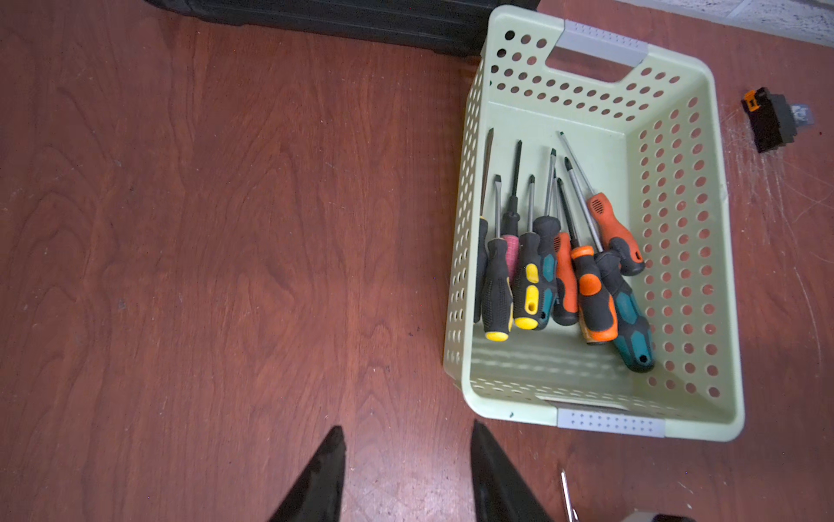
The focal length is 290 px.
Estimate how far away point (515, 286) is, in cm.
24.7
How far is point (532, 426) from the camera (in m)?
0.267
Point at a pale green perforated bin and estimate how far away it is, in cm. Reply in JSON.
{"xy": [638, 125], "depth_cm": 32.5}
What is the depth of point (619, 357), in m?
0.288
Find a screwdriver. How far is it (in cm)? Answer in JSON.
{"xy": [496, 294], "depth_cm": 23.7}
